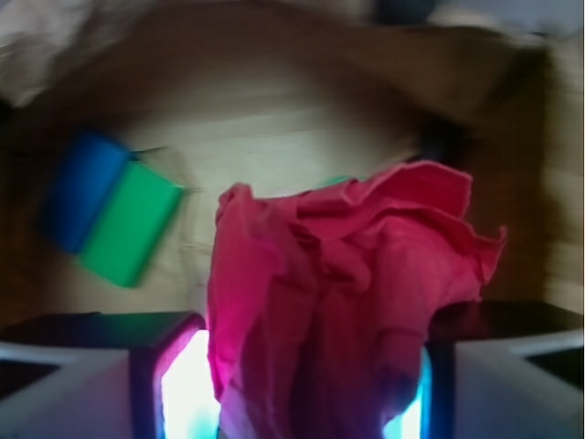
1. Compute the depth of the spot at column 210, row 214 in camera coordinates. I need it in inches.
Roughly 6.5 inches.
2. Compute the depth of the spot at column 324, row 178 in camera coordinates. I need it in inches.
Roughly 6.5 inches.
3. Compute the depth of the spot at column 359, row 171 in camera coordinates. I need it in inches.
Roughly 6.5 inches.
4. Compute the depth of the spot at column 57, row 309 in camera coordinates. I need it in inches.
Roughly 6.4 inches.
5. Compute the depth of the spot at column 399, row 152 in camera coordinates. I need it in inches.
Roughly 6.5 inches.
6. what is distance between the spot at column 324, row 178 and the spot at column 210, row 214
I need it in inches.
They're about 2.6 inches apart.
